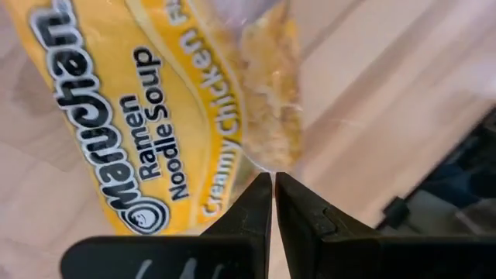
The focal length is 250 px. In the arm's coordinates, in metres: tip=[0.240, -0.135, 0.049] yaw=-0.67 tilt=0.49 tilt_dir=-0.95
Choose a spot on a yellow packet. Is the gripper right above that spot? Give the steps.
Yellow packet: at (167, 116)
Spot straight below the gripper: (252, 164)
Gap right in the image ~ -0.036 m
Gap up in the image ~ 0.031 m
Image right, in the arm's axes = (cos(yaw), sin(yaw)) = (cos(-0.67), sin(-0.67)) = (0.784, -0.621)
Image up, in the arm's axes = (-sin(yaw), cos(yaw)) = (0.621, 0.784)
Move = gap right * image right + gap up * image up = -0.036 * (0.784, -0.621) + 0.031 * (0.621, 0.784) = (-0.009, 0.047) m
Goal = tip + move = (0.240, -0.135) + (-0.009, 0.047) = (0.231, -0.088) m
Length of the move = sqrt((-0.009)**2 + 0.047**2) = 0.048 m
Lined up (within 0.02 m)? 0.048 >= 0.02, so no
